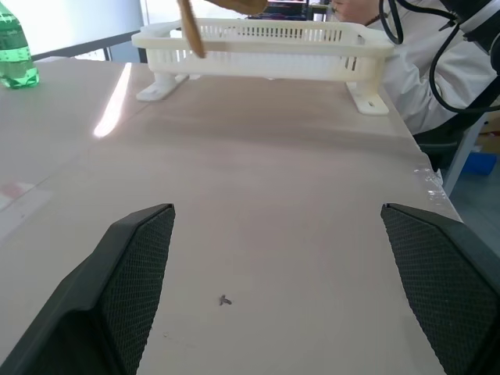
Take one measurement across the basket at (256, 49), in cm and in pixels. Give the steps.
Real size ≈ 35.0 cm
Edges: (143, 29), (381, 72)
Apparent size = √((381 - 143)² + (72 - 29)²) = 242 px
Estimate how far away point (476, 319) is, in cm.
6.1
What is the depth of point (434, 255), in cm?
7.5
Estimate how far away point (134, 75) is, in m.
0.62
